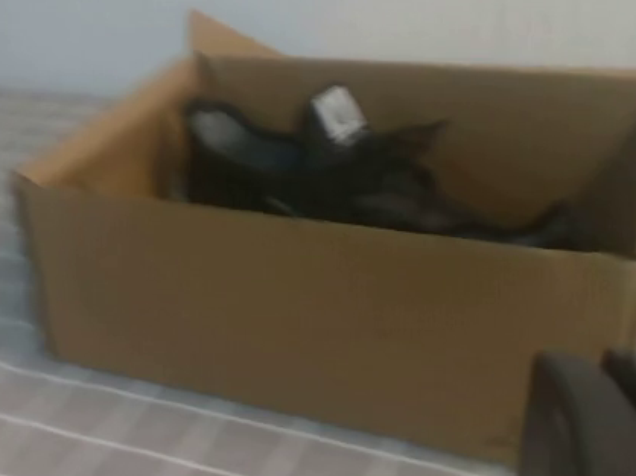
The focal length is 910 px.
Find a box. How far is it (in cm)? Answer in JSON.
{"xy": [394, 333], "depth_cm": 43.5}
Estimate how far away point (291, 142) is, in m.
0.587
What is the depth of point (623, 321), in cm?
38.4
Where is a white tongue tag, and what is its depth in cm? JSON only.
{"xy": [337, 108], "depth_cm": 57.1}
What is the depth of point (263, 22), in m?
0.840
